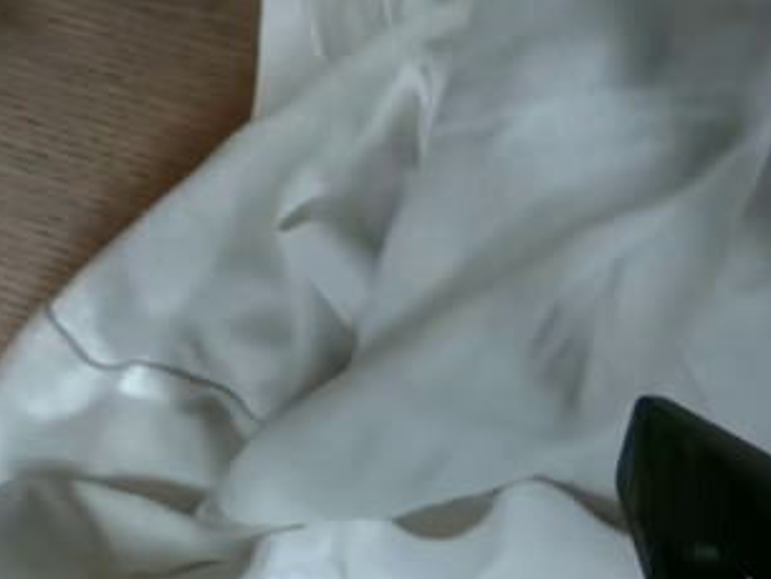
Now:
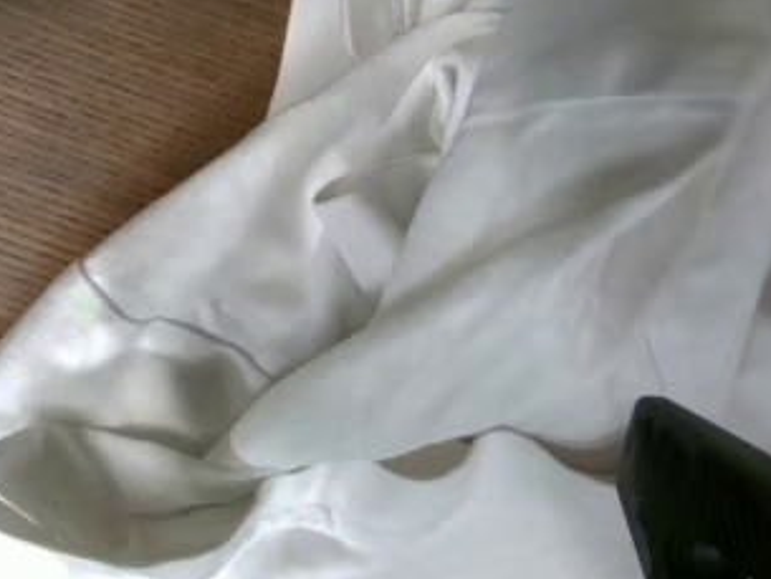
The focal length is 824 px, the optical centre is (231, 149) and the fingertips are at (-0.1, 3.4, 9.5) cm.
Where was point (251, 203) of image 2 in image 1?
[217, 234]
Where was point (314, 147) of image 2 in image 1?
[283, 168]
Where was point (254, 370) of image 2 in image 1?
[244, 414]
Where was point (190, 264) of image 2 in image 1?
[160, 302]
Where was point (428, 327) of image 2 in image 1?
[408, 373]
